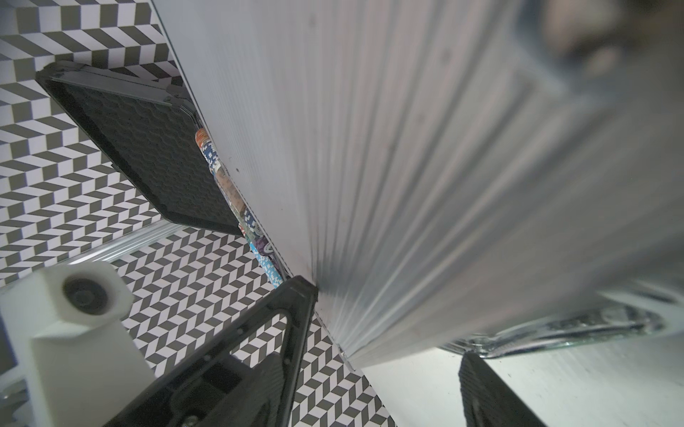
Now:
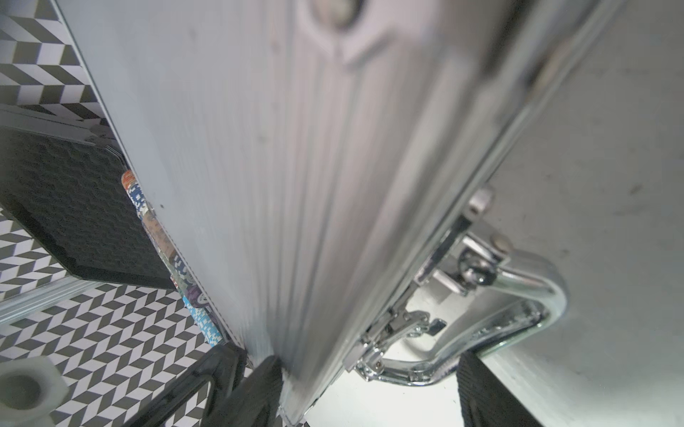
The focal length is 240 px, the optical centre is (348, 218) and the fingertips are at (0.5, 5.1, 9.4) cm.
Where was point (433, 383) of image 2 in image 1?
[492, 357]
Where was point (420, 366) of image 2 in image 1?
[480, 340]
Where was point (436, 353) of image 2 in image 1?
[497, 332]
